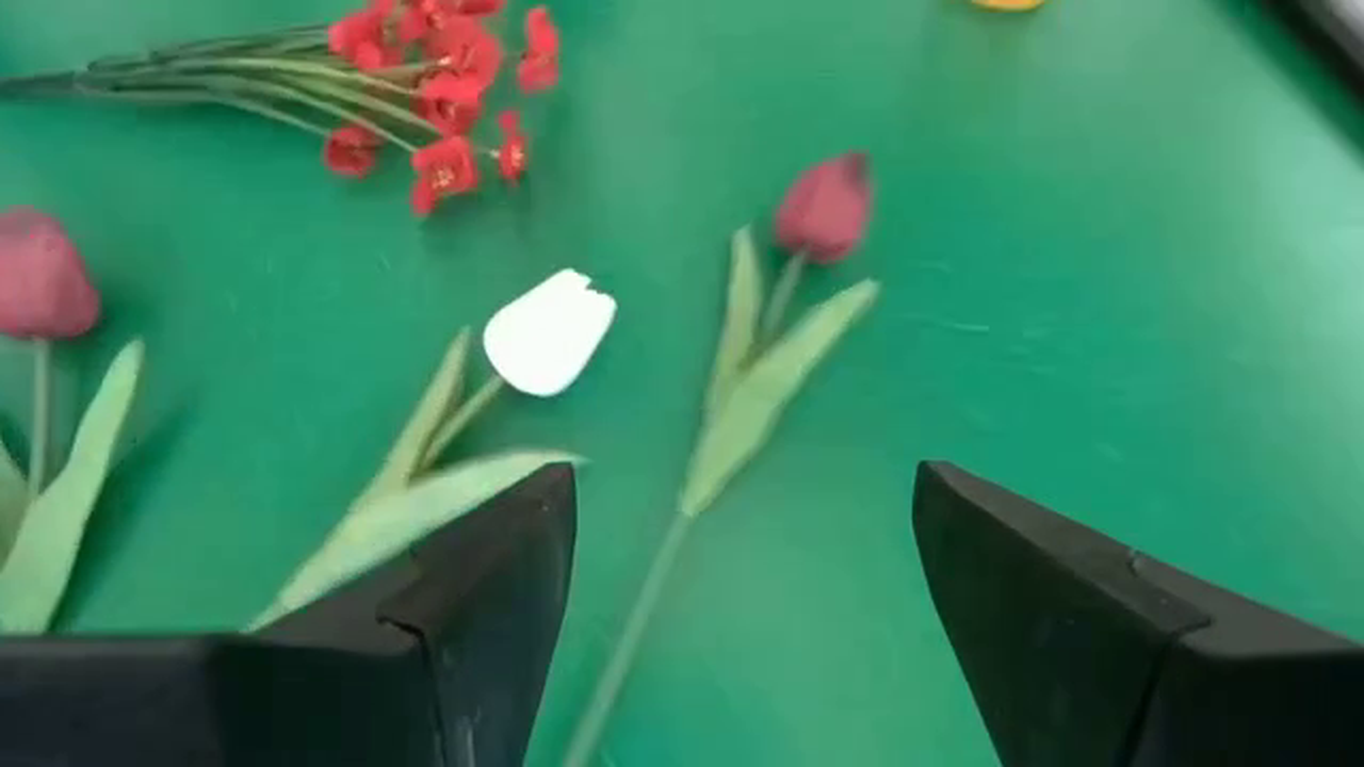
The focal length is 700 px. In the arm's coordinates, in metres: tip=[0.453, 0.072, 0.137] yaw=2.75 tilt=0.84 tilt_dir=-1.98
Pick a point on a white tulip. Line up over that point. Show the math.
White tulip: at (550, 331)
Going straight down, the gripper lands at: (699, 627)
Error right in the image ≈ -0.055 m
Error up in the image ≈ 0.096 m
Image right, in the arm's axes = (cos(yaw), sin(yaw)) = (cos(2.75), sin(2.75)) = (-0.924, 0.382)
Image up, in the arm's axes = (-sin(yaw), cos(yaw)) = (-0.382, -0.924)
Move = error right × image right + error up × image up = -0.055 × (-0.924, 0.382) + 0.096 × (-0.382, -0.924) = (0.014, -0.110) m
Goal = tip + move = (0.453, 0.072) + (0.014, -0.110) = (0.467, -0.038) m
Length of the move = √(0.014² + (-0.110)²) = 0.111 m
Lined up before the move (within 0.02 m)? 0.111 ≥ 0.02, so no
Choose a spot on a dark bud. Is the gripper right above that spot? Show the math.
Dark bud: at (823, 207)
Going straight down, the gripper lands at: (699, 627)
Error right in the image ≈ 0.047 m
Error up in the image ≈ 0.151 m
Image right, in the arm's axes = (cos(yaw), sin(yaw)) = (cos(2.75), sin(2.75)) = (-0.924, 0.382)
Image up, in the arm's axes = (-sin(yaw), cos(yaw)) = (-0.382, -0.924)
Move = error right × image right + error up × image up = 0.047 × (-0.924, 0.382) + 0.151 × (-0.382, -0.924) = (-0.101, -0.122) m
Goal = tip + move = (0.453, 0.072) + (-0.101, -0.122) = (0.352, -0.050) m
Length of the move = √((-0.101)² + (-0.122)²) = 0.158 m
Lined up (within 0.02 m)? 0.158 ≥ 0.02, so no
